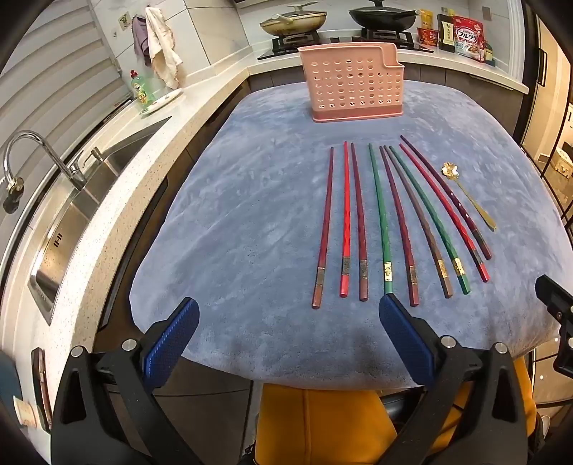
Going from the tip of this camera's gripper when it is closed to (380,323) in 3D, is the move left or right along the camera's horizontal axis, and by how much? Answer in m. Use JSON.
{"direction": "right", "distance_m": 0.083}

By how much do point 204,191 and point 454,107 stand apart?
0.585m

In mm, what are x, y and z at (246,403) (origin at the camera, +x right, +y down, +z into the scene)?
(-151, 634, 624)

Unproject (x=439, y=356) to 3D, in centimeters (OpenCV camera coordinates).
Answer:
(5.7, 4.7, 5.8)

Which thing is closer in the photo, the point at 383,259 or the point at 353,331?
the point at 353,331

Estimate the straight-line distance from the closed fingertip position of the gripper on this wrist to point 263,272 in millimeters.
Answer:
100

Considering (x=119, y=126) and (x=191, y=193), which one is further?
(x=119, y=126)

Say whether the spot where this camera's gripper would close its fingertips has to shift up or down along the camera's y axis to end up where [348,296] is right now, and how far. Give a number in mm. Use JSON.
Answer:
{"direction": "down", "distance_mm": 25}

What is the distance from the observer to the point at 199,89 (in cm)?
61.3

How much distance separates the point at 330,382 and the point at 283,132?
1.268ft

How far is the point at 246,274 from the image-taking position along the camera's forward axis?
22.9 cm

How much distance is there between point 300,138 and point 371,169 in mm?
141

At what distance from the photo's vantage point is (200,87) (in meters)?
0.632

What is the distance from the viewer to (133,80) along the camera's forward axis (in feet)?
2.082

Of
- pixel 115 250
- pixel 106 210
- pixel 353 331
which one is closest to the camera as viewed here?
pixel 353 331

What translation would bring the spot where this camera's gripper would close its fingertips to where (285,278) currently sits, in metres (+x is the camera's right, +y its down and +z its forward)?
(-0.001, 0.012, 0.087)

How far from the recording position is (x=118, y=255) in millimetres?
258

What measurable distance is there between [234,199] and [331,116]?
0.785 feet

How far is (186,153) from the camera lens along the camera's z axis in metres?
0.437

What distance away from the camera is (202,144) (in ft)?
1.599

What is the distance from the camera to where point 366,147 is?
30.9cm

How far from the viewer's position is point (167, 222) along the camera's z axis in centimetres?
30.4

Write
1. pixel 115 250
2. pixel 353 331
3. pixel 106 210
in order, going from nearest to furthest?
pixel 353 331 → pixel 115 250 → pixel 106 210

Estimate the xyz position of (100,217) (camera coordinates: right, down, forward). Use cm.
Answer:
(-32.1, -2.6, 27.8)

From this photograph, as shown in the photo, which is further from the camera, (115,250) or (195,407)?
(195,407)

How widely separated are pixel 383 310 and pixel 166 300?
23.5cm
